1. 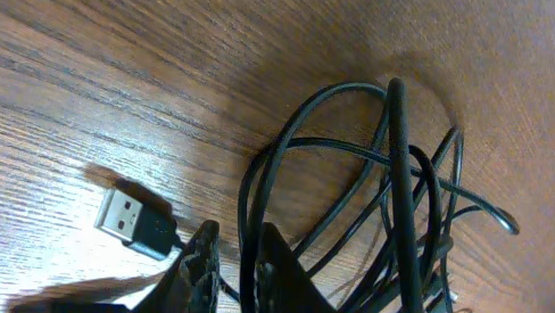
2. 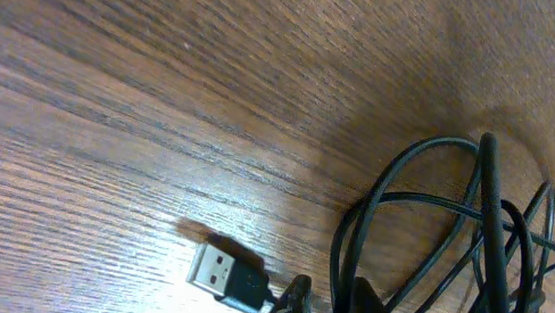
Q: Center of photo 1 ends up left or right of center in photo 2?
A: right
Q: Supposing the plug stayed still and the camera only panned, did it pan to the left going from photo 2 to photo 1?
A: no
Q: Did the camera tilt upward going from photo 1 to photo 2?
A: yes
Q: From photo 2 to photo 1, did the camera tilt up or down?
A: down
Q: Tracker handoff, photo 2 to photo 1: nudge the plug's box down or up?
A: up
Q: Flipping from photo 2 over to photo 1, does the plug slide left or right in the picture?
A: left
